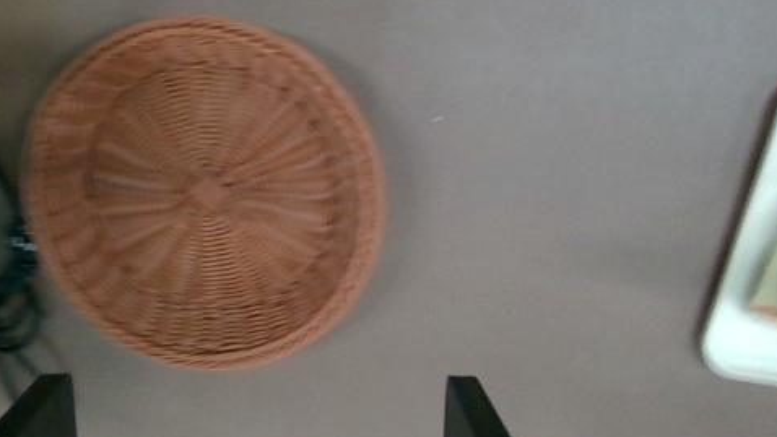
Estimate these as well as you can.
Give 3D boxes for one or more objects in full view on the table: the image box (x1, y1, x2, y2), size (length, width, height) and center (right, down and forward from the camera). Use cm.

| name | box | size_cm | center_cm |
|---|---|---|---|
| round wicker basket | [23, 18, 385, 369] | [28.3, 28.3, 6.0] | [-15.0, -1.9, 51.4] |

